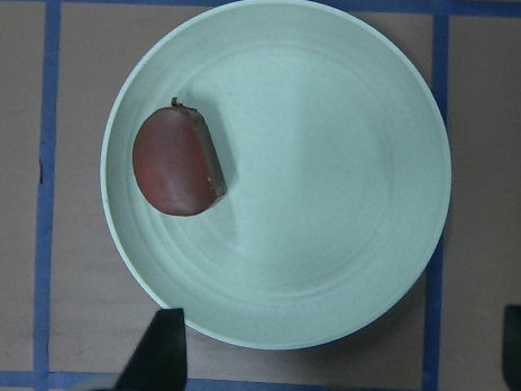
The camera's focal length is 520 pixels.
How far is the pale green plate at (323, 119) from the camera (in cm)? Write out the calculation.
True size: about 20.0 cm
Edge pixels: (101, 173), (449, 173)
Size in the image = 449 - 101 = 348 px
Depth = focal length * true size / size in the image = 520 * 20.0 / 348 = 29.9 cm
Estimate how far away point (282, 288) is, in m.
0.318
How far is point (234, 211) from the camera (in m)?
0.320
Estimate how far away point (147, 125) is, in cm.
28.7
